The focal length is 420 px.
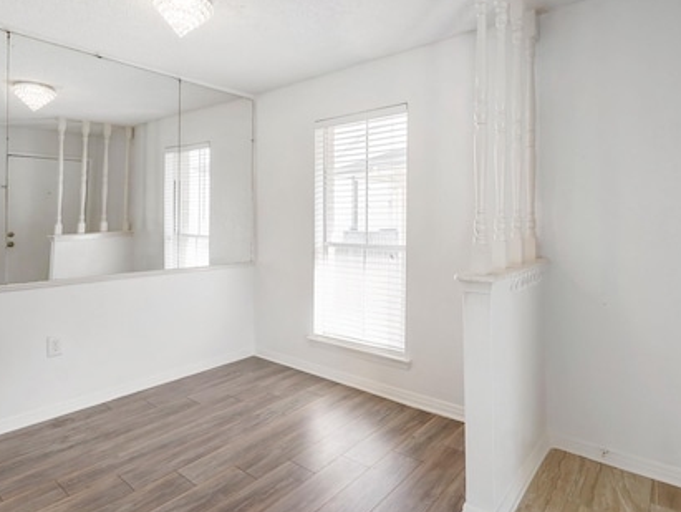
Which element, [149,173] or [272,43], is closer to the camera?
[272,43]

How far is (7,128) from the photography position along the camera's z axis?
2808mm

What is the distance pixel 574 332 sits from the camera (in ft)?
7.58

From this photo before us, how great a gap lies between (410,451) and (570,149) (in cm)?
195

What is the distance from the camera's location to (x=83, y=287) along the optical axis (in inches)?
125

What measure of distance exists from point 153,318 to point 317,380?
55.4 inches

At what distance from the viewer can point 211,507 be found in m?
2.09

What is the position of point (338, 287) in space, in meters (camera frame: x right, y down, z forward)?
(0.01, 0.24, 3.48)

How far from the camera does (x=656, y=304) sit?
2036mm

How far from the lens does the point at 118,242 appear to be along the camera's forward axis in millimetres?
3369

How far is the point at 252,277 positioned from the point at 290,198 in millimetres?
948

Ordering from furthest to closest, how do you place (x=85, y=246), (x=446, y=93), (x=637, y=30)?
(x=85, y=246) > (x=446, y=93) > (x=637, y=30)

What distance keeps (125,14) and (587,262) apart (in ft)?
9.94

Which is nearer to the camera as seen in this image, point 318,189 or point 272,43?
point 272,43

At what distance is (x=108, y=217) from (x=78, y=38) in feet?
4.12

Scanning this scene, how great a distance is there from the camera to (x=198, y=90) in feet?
12.0

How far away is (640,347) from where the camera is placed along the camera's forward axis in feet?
6.91

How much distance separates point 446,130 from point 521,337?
1402mm

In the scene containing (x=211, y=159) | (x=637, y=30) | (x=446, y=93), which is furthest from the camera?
(x=211, y=159)

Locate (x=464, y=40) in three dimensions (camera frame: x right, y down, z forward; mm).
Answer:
(823, -1422, 2557)

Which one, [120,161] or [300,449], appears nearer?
[300,449]

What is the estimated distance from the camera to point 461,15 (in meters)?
2.32

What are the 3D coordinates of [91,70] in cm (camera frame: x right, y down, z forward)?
(-178, -136, 306)
